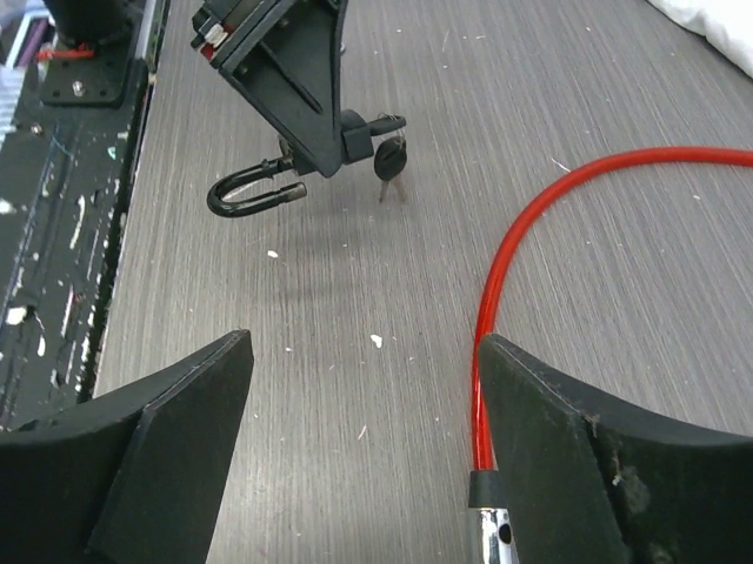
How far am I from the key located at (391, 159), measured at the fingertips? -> About 175 mm
